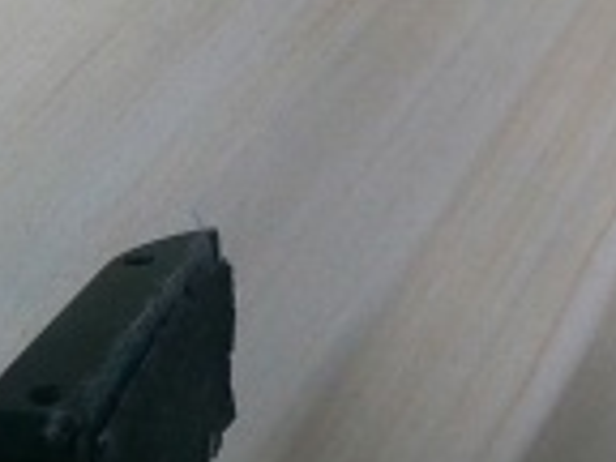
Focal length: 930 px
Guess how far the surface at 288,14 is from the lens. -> 5.9 inches
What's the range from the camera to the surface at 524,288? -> 5.2 inches
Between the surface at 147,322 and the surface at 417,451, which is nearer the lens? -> the surface at 147,322
